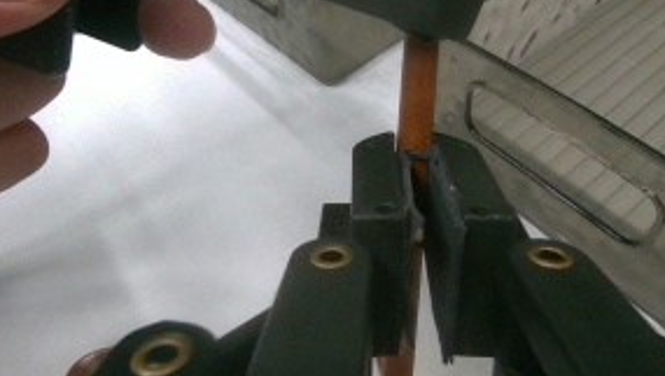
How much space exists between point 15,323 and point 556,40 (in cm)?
31.5

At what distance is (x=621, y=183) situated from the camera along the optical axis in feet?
0.737

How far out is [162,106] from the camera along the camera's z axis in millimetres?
307

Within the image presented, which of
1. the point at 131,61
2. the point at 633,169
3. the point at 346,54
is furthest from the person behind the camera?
the point at 131,61

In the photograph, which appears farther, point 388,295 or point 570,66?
point 570,66

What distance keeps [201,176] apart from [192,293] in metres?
0.065

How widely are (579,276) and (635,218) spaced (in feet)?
0.590

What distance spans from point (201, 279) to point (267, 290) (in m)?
0.031

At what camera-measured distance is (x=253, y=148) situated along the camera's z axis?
0.901 ft

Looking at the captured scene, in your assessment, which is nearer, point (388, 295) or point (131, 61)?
point (388, 295)

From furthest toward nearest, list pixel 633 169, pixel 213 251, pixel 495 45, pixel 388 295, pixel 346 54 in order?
pixel 346 54
pixel 495 45
pixel 213 251
pixel 633 169
pixel 388 295

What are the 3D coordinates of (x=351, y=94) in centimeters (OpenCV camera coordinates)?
(1.1, -5.4, 28.8)

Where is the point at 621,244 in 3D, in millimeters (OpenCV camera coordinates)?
(104, 20, 178)

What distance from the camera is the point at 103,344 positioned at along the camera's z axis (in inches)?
8.73

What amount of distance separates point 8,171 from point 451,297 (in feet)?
0.342

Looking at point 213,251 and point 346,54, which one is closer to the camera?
point 213,251

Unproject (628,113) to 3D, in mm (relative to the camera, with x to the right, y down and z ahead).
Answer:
(152, -38, 249)

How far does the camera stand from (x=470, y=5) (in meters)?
0.083

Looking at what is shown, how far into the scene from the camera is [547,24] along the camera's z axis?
0.278 metres

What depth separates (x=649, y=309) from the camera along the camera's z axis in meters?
0.187

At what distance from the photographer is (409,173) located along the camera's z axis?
0.300 ft

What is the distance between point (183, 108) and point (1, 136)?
7.38 inches

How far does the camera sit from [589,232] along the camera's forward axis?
0.190 metres
